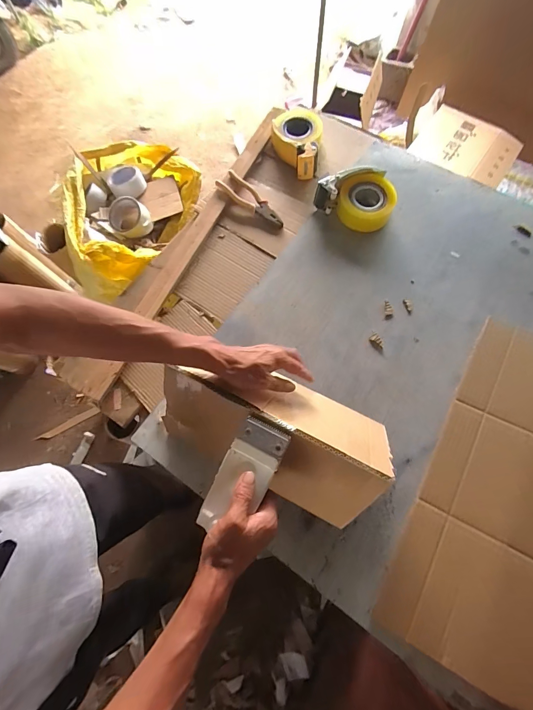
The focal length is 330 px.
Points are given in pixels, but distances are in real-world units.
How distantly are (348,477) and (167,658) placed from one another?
27.1cm

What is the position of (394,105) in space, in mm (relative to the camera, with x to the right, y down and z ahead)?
(717, -1395, 1859)

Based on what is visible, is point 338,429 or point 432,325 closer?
point 338,429

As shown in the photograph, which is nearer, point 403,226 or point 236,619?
point 403,226

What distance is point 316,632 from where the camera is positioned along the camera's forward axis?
109.1 cm

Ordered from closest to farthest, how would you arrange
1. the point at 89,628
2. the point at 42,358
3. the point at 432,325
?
the point at 89,628 → the point at 432,325 → the point at 42,358

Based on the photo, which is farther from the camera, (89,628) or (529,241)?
(529,241)

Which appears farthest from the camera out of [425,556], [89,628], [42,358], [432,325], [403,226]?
[42,358]

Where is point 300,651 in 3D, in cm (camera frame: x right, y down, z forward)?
(11.4, 97.1, 106.3)

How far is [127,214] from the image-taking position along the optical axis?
0.83 m

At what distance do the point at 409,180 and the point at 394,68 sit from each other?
144.3 centimetres

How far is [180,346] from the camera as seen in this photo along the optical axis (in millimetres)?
415

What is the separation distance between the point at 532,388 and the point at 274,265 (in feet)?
1.85

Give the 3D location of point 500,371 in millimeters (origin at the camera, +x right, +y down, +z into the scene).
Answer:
(446, 33, 621)

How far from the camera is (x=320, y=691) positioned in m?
0.99

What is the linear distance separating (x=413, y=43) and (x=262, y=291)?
1.90 meters

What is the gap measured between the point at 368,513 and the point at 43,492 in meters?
0.51

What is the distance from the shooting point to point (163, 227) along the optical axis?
0.85 meters

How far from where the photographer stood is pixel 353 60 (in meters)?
1.78

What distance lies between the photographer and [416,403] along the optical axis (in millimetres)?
618

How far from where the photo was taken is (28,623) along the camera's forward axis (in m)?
0.35

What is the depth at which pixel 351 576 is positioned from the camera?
0.53 metres

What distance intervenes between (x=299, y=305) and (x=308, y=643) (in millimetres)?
1130
